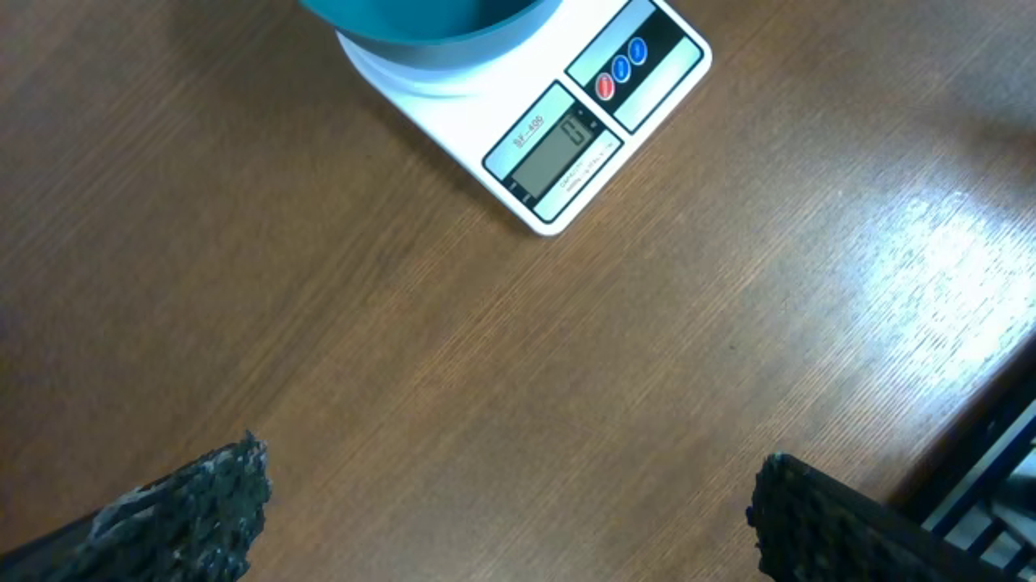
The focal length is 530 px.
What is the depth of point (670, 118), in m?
0.33
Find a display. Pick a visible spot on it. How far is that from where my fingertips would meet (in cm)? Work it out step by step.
Where the fingertips would meet: pixel (513, 477), depth: about 9.5 cm
Display: pixel (570, 136), depth: about 31.0 cm
Forward = object depth - fingertip depth = 31.0 - 9.5 = 21.5 cm
Right of the fingertips: about 3.1 cm
Down from the fingertips: about -12.5 cm
Straight-line distance = sqrt(forward^2 + right^2 + down^2) = sqrt(21.5^2 + 3.1^2 + (-12.5)^2) = 25.1 cm
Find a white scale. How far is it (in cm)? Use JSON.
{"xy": [541, 115], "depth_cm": 30.8}
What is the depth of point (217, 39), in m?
0.34
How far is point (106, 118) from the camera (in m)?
0.34
